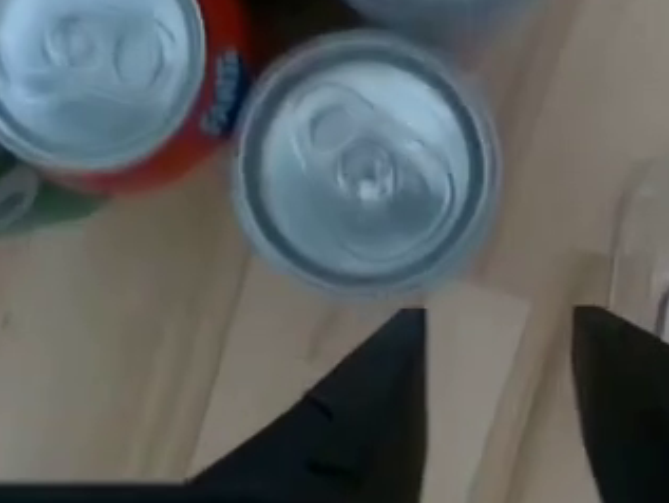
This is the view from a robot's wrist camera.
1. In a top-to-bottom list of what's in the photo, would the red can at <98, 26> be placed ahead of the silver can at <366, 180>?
Yes.
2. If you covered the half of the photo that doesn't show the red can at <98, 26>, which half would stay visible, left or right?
Left.
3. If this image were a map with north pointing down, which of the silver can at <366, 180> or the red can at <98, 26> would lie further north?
The silver can.
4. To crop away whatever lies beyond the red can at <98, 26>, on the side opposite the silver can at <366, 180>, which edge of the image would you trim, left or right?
Left.
